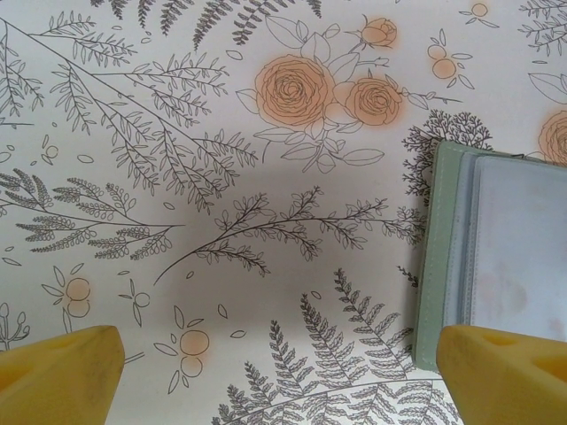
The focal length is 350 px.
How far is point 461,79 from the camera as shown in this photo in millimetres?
179

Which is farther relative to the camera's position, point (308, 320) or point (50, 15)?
point (50, 15)

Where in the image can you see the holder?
(434,257)

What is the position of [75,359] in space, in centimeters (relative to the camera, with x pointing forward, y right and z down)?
(6.8, -4.2, 2.9)

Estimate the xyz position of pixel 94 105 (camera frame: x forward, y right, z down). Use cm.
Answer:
(17.0, -9.6, -5.3)

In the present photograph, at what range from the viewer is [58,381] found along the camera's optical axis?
0.062 meters

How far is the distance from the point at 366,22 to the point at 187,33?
9.5cm

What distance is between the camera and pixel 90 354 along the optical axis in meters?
0.074

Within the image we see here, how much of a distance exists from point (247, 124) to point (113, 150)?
6.6cm

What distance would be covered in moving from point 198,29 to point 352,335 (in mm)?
170

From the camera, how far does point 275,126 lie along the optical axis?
0.171m

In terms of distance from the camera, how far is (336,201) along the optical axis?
0.166m

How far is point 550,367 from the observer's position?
0.070 metres

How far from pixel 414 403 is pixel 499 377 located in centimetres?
9.0

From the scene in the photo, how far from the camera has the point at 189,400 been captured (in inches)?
5.84

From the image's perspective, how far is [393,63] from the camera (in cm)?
17.9

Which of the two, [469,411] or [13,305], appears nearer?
[469,411]
